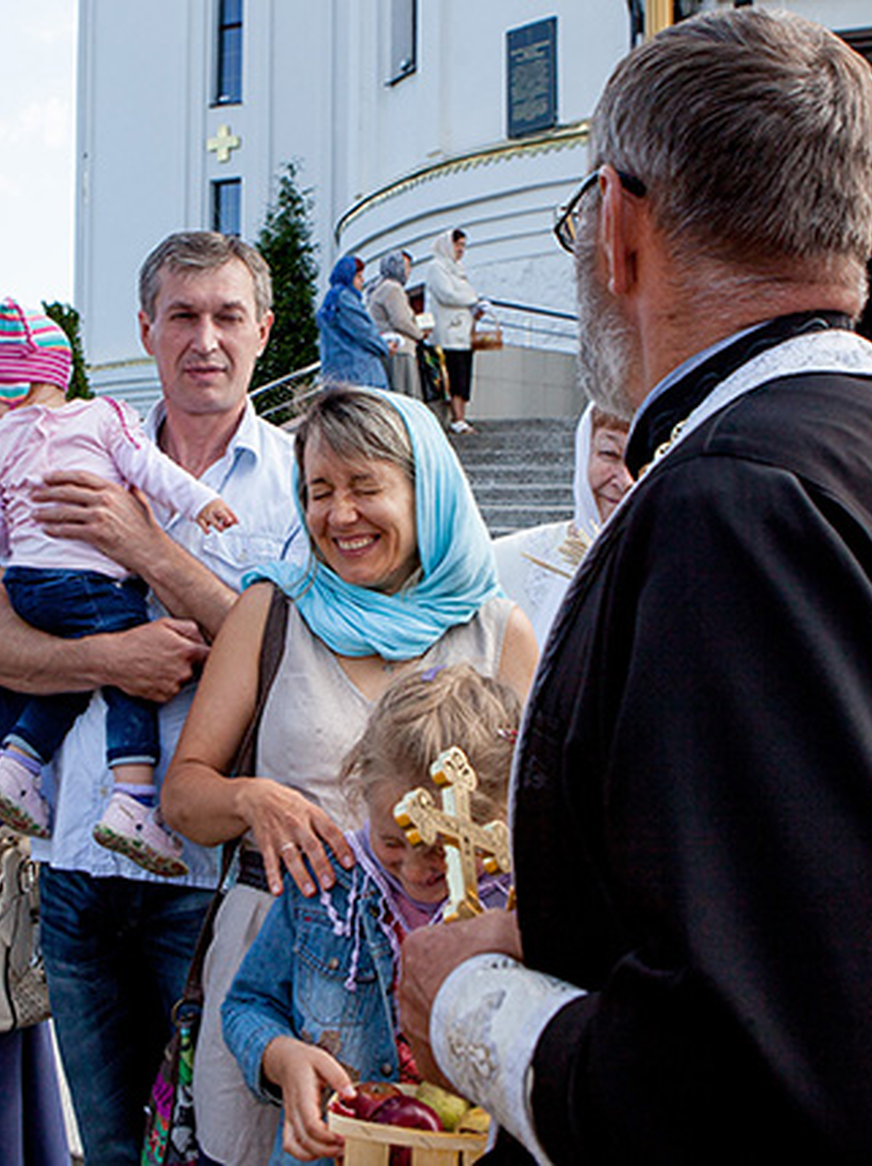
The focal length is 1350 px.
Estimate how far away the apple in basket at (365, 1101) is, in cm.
189.9
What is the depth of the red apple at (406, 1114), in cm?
184.3
